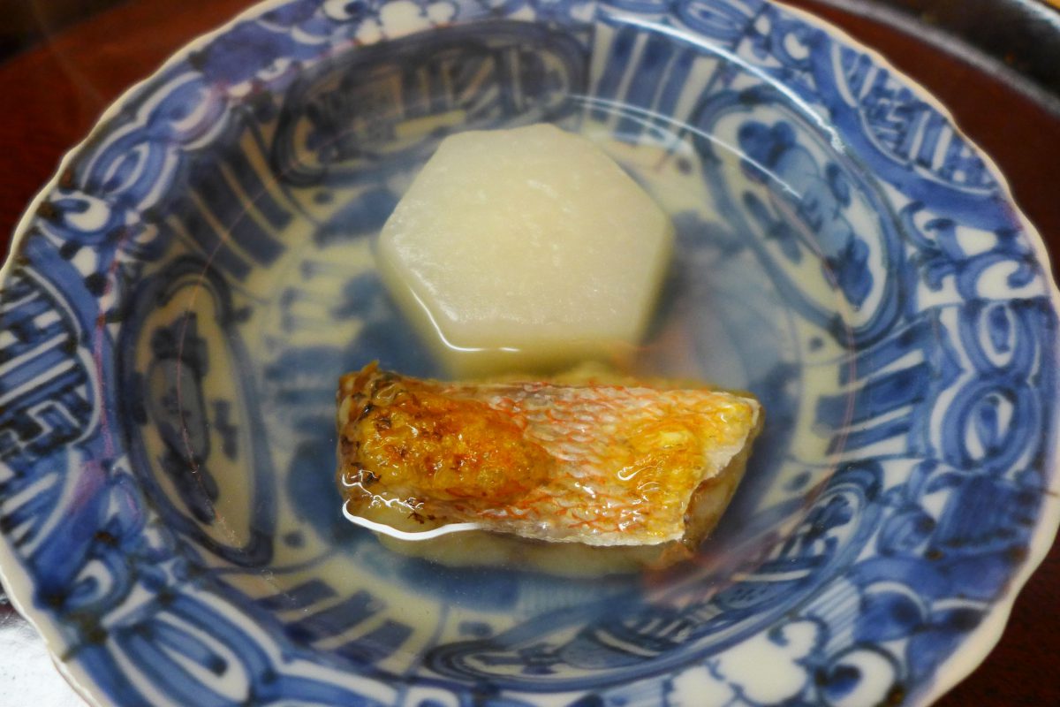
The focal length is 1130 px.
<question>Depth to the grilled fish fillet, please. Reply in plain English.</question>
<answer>It's 184 millimetres away.</answer>
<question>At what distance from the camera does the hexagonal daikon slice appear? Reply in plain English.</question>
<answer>204 millimetres from the camera.</answer>
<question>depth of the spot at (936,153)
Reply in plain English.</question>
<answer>About 196 millimetres.</answer>
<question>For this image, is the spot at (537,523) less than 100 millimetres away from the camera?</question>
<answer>No.</answer>
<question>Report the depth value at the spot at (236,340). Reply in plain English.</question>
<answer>It's roughly 205 millimetres from the lens.</answer>
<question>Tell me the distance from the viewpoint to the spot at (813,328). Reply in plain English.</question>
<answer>Approximately 207 millimetres.</answer>
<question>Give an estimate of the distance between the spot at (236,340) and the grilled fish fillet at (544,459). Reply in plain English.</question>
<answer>Roughly 63 millimetres in a straight line.</answer>
